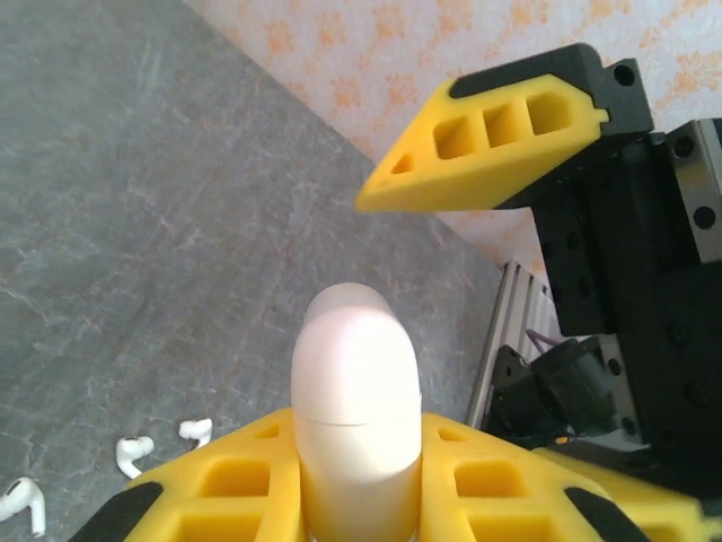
> farther from camera: pixel [494, 49] or the case at [355, 384]?
pixel [494, 49]
> What's the camera depth reading for pixel [602, 53], in centimeters? Digits only.
56.3
> What's the distance to pixel [47, 273] from the camera position, in centimeters? Digits only.
33.2
> Okay, how far behind pixel [624, 382] does pixel [348, 94] sit, in centimeters? Digits only.
57.1
> what is distance of pixel [37, 349] to the camera
Give it in centimeters. Digits only.
29.9
